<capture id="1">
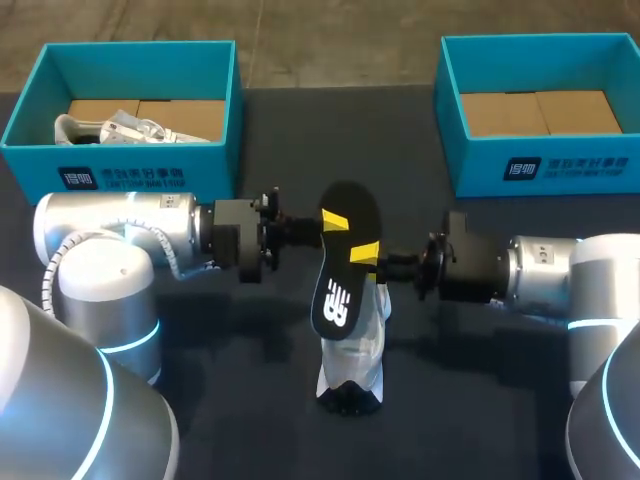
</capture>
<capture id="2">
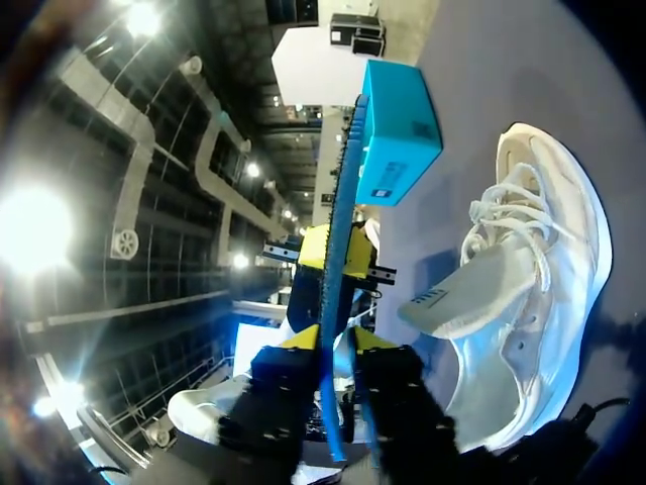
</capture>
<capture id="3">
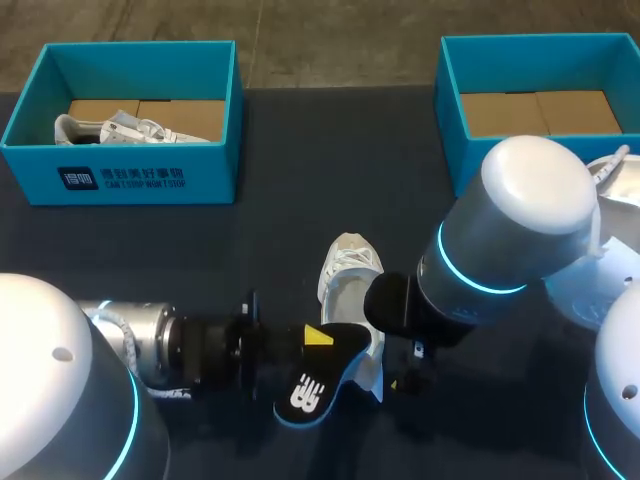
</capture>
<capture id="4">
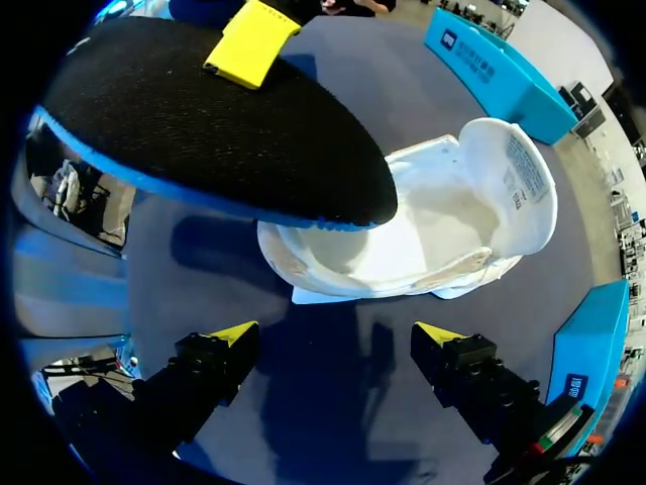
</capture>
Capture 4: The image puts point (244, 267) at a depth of 0.20 meters.
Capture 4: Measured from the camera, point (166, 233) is 0.20 meters away.
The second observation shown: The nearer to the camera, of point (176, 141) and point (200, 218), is point (176, 141).
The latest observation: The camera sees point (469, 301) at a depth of 0.20 meters.
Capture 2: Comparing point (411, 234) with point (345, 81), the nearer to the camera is point (411, 234).
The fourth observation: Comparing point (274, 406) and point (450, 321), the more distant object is point (450, 321).
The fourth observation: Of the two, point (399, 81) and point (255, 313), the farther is point (399, 81).
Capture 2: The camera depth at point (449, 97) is 0.28 meters.
